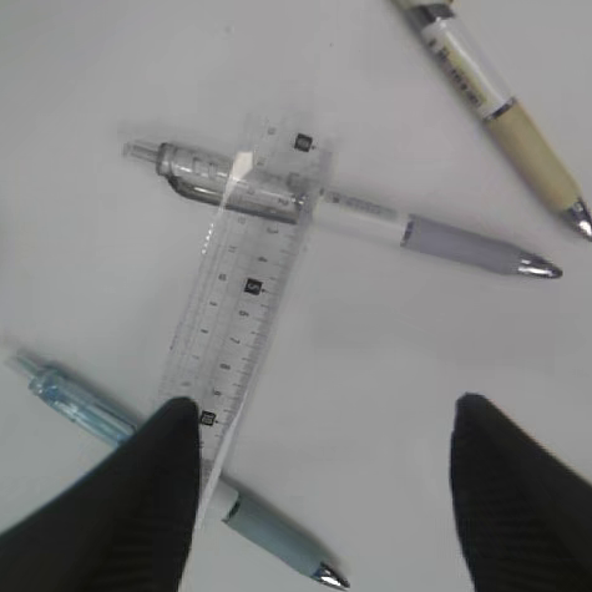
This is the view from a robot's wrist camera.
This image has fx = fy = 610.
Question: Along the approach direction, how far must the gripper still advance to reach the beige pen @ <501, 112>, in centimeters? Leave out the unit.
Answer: 9.7

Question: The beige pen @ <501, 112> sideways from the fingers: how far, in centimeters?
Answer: 5.5 to the right

